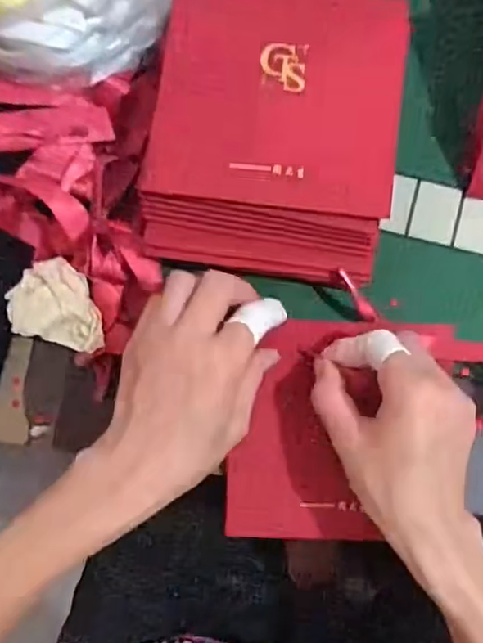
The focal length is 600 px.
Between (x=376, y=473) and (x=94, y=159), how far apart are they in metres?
0.274

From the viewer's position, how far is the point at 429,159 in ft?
1.422

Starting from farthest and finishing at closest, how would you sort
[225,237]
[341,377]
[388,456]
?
1. [225,237]
2. [341,377]
3. [388,456]

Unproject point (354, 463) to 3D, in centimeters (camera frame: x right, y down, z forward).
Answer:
(6.3, 7.9, 32.3)

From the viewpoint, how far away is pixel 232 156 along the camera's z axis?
37.9cm

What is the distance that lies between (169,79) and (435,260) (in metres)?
0.201

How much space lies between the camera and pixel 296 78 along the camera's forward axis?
0.379 metres

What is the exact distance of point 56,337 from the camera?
39.3cm

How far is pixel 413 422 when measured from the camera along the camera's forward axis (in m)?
0.312

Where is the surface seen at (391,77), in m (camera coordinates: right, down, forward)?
(0.090, -0.142, 0.379)

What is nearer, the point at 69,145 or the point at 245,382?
the point at 245,382

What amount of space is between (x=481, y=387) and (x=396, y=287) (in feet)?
0.285

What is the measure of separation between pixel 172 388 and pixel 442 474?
151 millimetres

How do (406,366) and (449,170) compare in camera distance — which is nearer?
(406,366)

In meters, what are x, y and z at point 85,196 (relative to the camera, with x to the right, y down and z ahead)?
(-0.101, -0.079, 0.419)

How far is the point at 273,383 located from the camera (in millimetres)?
384

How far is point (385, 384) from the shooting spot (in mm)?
326

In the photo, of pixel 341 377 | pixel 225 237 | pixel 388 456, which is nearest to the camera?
pixel 388 456

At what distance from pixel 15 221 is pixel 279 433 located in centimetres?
20.6

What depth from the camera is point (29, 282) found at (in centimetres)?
38.8

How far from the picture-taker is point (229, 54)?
0.382m

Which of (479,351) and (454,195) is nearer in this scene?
(479,351)

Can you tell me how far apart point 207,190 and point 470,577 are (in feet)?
0.879
